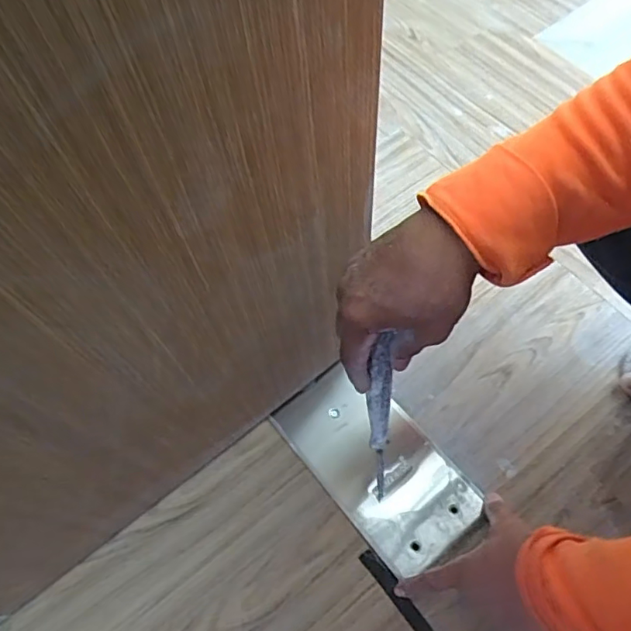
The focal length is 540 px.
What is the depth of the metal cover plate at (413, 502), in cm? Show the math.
Edge pixels: (304, 389), (447, 553)
Actual span ≈ 25.0 cm
Span in pixels = sqrt((447 - 304)^2 + (553 - 389)^2) = 218 px
Depth = focal length * actual span / span in pixels = 540 * 25.0 / 218 = 61.9 cm
